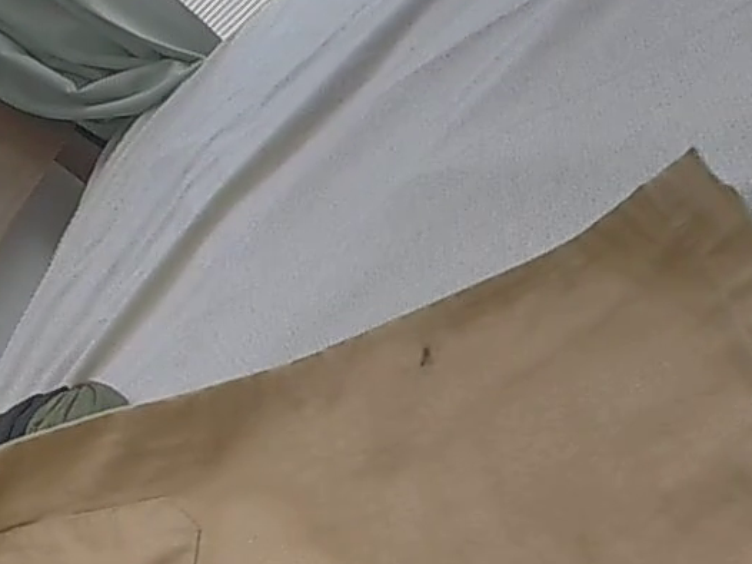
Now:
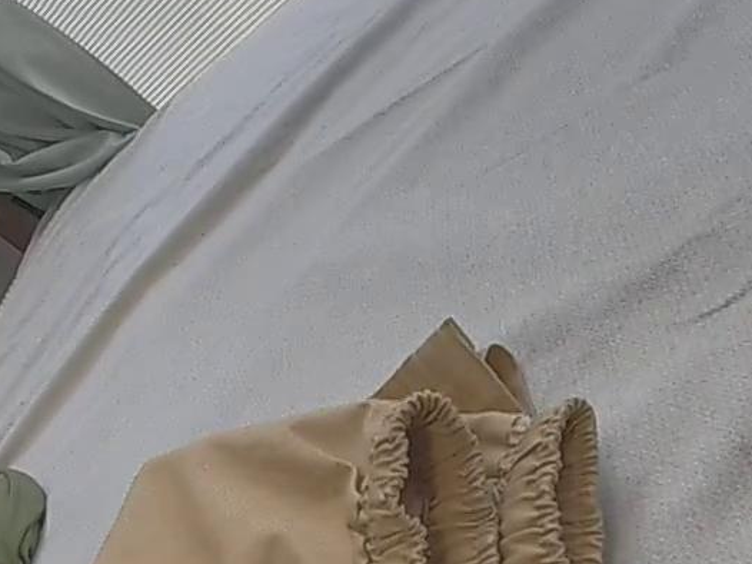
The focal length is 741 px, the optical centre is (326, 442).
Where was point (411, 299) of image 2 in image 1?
[520, 208]
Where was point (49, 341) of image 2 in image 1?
[123, 262]
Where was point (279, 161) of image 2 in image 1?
[368, 81]
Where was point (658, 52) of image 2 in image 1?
out of view
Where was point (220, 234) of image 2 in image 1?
[308, 152]
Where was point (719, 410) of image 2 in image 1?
out of view
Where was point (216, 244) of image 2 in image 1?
[304, 161]
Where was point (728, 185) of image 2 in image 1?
out of view
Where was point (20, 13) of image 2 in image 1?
out of view
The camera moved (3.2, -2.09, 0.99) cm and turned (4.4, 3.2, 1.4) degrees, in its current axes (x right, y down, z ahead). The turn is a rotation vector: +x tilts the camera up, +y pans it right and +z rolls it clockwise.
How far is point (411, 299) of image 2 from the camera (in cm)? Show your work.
In image 1: (520, 208)
Lens distortion: too large to triangulate
Depth by eye ≈ 34.1 cm
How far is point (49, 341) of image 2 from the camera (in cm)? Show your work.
In image 1: (123, 262)
Lens distortion: too large to triangulate
Depth by eye ≈ 81.5 cm
